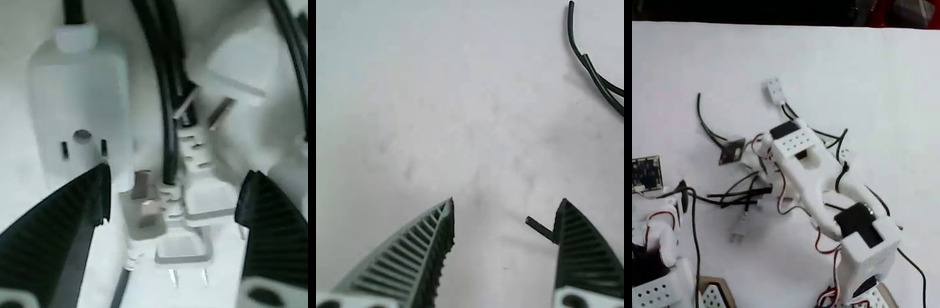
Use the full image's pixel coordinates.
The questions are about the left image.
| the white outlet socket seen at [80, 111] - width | 29 mm. |
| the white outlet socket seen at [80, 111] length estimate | 46 mm. |
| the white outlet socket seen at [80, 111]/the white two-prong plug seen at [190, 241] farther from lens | The white two-prong plug. |
